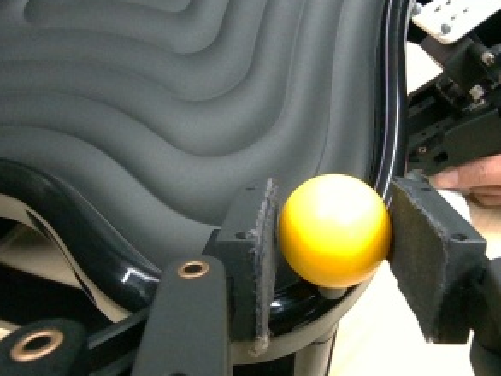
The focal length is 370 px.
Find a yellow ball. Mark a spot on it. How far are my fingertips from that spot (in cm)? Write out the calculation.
Where the fingertips would meet: pixel (332, 207), depth ≈ 11.4 cm
Yellow ball: pixel (334, 224), depth ≈ 9.0 cm
Forward = object depth - fingertip depth = 9.0 - 11.4 = -2.4 cm
Right of the fingertips ≈ -0.2 cm
Down from the fingertips ≈ 0.3 cm
Total distance = sqrt(forward^2 + right^2 + down^2) = sqrt((-2.4)^2 + (-0.2)^2 + 0.3^2) = 2.4 cm
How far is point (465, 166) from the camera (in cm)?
25.4
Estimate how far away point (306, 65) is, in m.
0.171
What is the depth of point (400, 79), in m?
0.155
